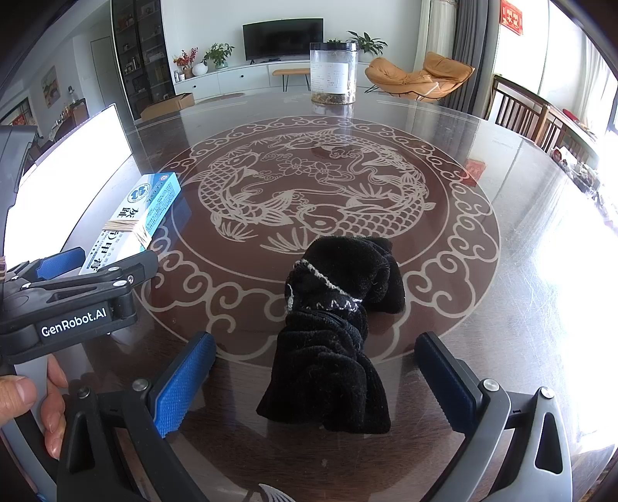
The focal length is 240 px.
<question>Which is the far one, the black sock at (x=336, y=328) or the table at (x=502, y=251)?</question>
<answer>The more distant is the table.</answer>
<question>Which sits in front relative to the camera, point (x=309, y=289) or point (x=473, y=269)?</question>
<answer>Closer: point (x=309, y=289)</answer>
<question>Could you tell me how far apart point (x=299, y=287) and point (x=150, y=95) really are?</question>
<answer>Close to 356.4cm.</answer>
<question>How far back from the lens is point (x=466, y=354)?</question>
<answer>10.7cm.</answer>
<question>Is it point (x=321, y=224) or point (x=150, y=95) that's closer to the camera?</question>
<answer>Pretty sure it's point (x=321, y=224).</answer>
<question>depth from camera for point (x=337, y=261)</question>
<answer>That's 9.9cm.</answer>
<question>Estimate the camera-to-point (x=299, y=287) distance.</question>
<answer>I'd estimate 9.7cm.</answer>
